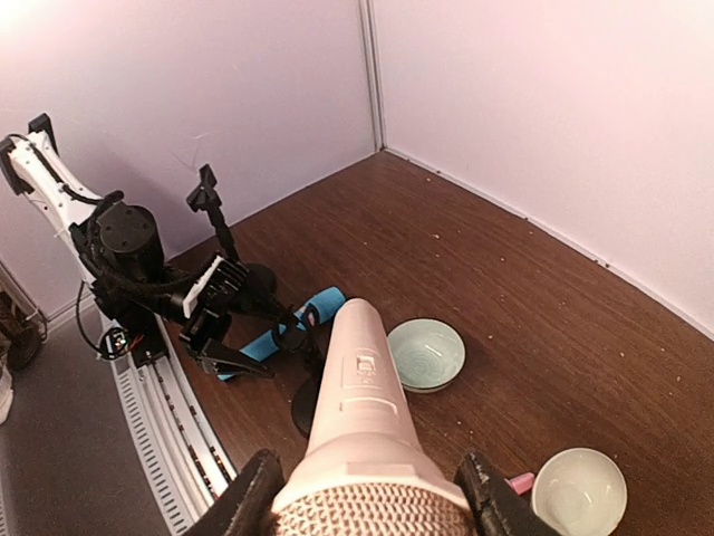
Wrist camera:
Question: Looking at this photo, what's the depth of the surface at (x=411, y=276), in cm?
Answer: 66.8 cm

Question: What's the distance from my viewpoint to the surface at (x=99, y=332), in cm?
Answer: 63.7 cm

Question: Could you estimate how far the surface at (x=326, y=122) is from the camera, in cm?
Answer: 93.3 cm

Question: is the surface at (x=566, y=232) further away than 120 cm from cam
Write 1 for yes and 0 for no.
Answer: 0

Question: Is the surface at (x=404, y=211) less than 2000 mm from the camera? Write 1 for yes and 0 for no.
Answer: 1

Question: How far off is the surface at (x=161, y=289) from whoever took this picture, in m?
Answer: 0.356 m

